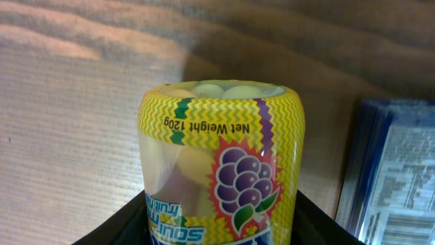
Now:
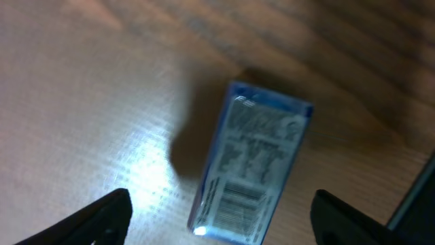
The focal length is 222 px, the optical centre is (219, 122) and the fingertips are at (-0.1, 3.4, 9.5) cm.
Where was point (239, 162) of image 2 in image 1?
[404, 192]
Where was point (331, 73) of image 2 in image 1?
out of view
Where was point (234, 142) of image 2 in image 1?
[395, 174]
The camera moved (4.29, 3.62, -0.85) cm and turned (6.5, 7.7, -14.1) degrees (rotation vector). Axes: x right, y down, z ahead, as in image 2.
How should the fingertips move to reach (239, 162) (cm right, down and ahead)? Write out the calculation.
In image 1: (404, 192)
Lens distortion: small
With the camera's turn undone = (404, 192) rotated by (-6.5, -7.7, 14.1) degrees = (343, 251)
Disparity in x = 343 - 239 = 104 px
Pixels from centre = 343 - 219 = 124 px
Depth = (focal length * move right - pixels from centre * move ahead) / disparity = (222 * 4.29 - 124 * (-0.85)) / 104 = (952.38 - (-105.4)) / 104 = 1057.78 / 104 = 10.2 cm
Right of the camera = (x - centre x) * depth / focal length = (239 - 219) * 10.2 / 222 = 0.9 cm
Down from the camera = (y - centre y) * depth / focal length = (162 - 122) * 10.2 / 222 = 1.8 cm
From the fingertips = (right, down, depth) - fingertips = (0.9, 1.8, 10.2) - (-0.1, 3.4, 9.5) = (1.0, -1.6, 0.7) cm
Between the fingers? maybe
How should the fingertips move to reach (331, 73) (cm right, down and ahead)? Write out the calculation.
In image 1: out of view, so can't triangulate
Depth ~ 11.4 cm
Right of the camera = (x - centre x) * depth / focal length = (331 - 219) * 11.4 / 222 = 5.8 cm
Down from the camera = (y - centre y) * depth / focal length = (73 - 122) * 11.4 / 222 = -2.5 cm
From the fingertips = (right, down, depth) - fingertips = (5.8, -2.5, 11.4) - (-0.1, 3.4, 9.5) = (5.9, -5.9, 1.9) cm
Between the fingers? no
